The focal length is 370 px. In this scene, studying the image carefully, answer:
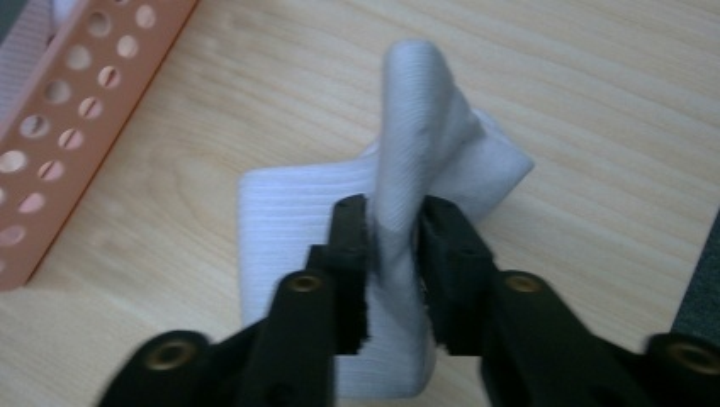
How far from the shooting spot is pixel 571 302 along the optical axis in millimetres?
145

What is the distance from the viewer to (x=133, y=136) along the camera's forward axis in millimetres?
172

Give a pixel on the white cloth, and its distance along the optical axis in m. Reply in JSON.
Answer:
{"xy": [408, 128], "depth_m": 0.089}

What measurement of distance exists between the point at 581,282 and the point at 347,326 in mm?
114

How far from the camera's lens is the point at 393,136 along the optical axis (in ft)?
0.297

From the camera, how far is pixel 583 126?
15.3 centimetres

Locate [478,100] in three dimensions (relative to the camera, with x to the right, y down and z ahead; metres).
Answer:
(0.051, -0.044, 0.159)

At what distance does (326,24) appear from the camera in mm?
170

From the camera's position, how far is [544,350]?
54mm

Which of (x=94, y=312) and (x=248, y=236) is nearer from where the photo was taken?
(x=248, y=236)

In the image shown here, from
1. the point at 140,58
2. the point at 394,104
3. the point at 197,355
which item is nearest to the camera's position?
the point at 197,355

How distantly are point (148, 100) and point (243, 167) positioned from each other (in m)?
0.059

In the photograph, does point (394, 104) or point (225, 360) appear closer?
point (225, 360)

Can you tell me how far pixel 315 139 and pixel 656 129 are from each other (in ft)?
0.466

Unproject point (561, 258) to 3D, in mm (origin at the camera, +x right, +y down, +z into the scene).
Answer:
(81, 22, 147)

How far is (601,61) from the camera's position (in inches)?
6.14

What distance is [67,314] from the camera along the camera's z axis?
0.164 m

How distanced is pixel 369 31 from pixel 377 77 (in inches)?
0.90
